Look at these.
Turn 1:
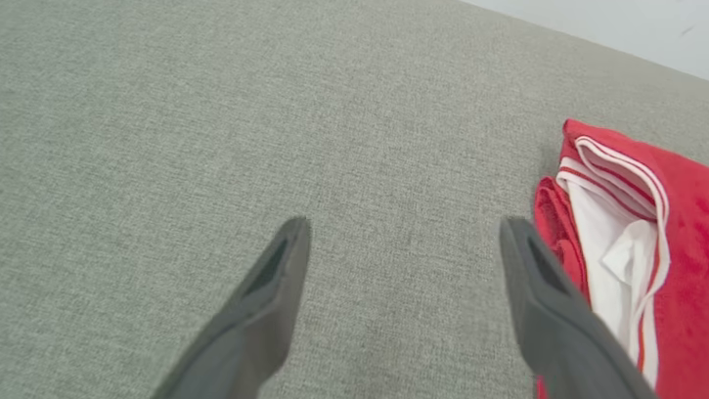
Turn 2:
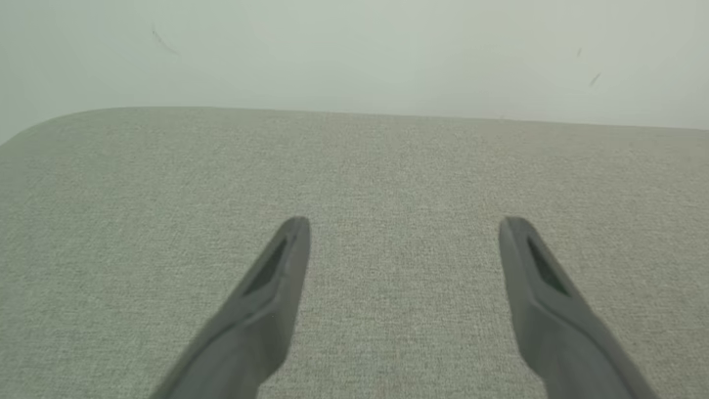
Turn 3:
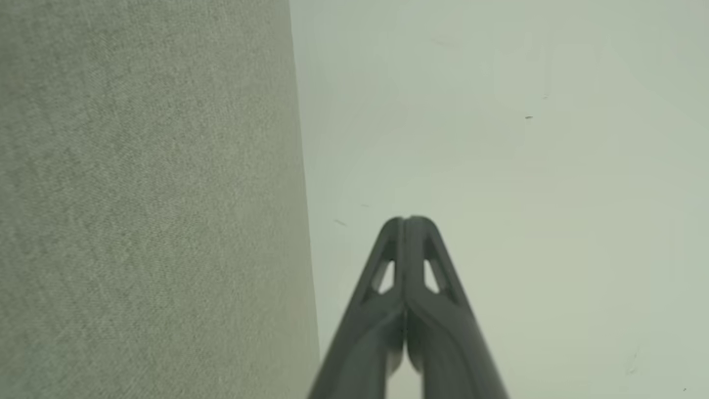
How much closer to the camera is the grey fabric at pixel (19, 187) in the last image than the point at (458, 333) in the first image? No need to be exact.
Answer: 0.06 meters
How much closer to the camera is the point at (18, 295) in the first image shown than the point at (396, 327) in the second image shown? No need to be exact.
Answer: 0.07 meters
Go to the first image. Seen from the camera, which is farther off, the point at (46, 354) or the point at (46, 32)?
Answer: the point at (46, 32)
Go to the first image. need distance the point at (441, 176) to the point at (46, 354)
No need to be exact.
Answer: approx. 0.17 meters
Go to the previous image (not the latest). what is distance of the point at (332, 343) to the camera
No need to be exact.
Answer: approx. 0.24 meters
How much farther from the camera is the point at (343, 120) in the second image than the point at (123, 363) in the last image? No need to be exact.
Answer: 0.28 meters
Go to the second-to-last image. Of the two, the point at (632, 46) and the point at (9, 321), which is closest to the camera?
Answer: the point at (9, 321)
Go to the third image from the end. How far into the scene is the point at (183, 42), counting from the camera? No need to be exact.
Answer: approx. 0.28 meters
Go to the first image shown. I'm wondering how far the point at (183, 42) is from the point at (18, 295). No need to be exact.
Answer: approx. 0.16 meters
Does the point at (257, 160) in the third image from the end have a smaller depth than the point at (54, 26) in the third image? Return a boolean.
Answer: false
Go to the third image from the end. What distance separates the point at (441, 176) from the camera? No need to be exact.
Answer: approx. 0.23 meters
